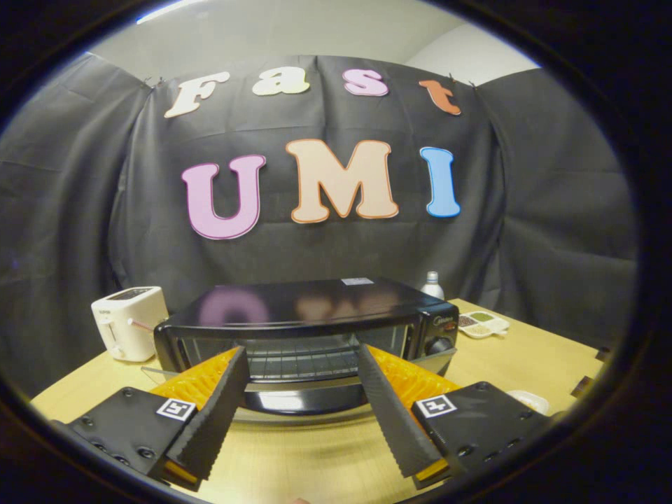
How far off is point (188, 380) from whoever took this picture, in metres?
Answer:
0.079 metres or so.
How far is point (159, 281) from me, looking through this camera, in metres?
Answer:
The camera is 0.640 metres from point (159, 281).
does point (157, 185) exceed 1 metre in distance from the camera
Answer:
no
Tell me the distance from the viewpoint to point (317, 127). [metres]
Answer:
0.701 metres from the camera.
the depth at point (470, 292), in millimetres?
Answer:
About 866 millimetres from the camera.
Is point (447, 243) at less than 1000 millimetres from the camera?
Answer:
yes
